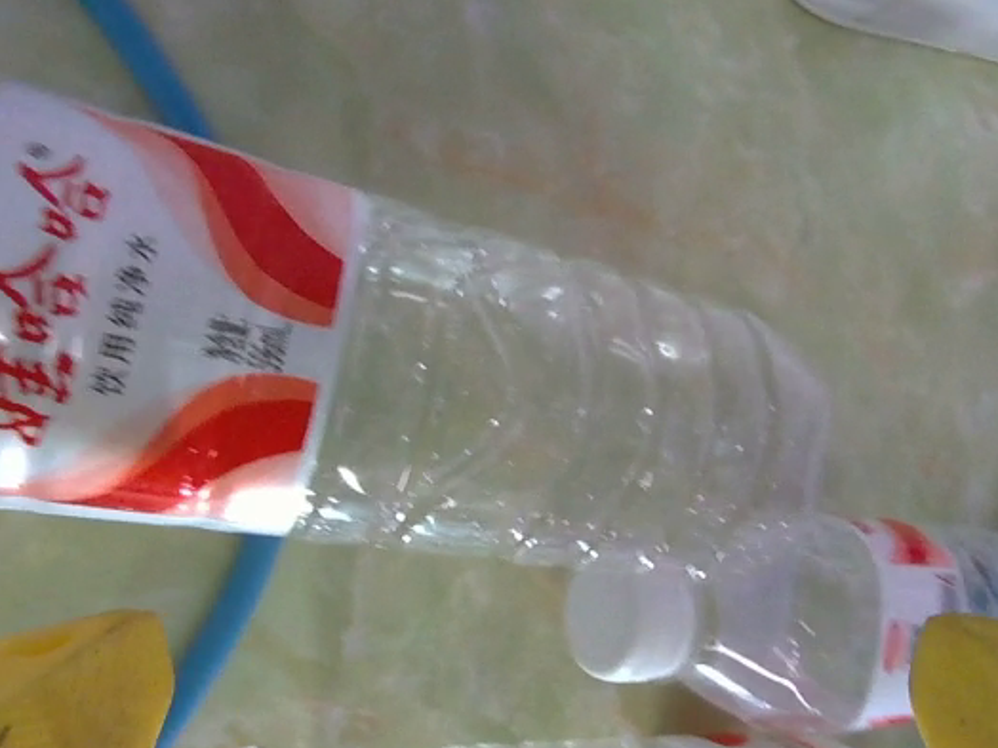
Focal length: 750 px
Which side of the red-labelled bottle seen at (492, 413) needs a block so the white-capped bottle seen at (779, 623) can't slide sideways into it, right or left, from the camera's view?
right
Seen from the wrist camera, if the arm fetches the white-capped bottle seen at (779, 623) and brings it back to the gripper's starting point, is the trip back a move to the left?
yes
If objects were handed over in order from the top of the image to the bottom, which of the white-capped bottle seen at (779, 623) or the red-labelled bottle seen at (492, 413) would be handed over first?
the red-labelled bottle
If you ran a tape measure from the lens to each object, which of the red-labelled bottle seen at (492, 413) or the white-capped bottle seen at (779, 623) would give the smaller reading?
the red-labelled bottle
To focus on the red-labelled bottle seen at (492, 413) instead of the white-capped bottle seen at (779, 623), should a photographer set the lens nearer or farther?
nearer
